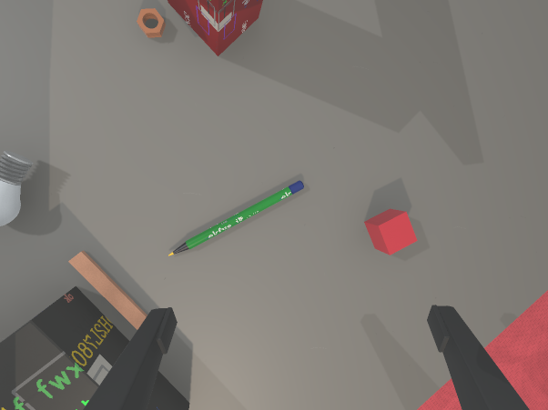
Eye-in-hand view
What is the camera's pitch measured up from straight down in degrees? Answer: 10 degrees
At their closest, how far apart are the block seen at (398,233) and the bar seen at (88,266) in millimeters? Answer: 191 mm
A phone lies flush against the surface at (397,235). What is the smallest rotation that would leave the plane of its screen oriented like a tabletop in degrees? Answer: 0 degrees
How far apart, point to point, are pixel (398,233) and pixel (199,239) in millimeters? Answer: 159 mm
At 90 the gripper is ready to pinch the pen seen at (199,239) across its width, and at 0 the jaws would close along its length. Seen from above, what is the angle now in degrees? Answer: 26 degrees
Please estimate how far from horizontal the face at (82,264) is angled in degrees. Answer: 0 degrees
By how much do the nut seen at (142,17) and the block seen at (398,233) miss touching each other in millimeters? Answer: 216 mm
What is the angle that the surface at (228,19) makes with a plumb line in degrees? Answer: 0 degrees
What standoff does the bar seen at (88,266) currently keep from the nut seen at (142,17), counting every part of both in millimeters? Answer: 164 mm
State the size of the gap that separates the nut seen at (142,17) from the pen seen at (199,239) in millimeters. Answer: 141 mm
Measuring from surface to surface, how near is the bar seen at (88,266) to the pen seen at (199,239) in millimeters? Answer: 44 mm
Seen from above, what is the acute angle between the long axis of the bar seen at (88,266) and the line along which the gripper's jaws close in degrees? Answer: 53 degrees
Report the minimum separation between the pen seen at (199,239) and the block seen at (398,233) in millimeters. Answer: 64 mm
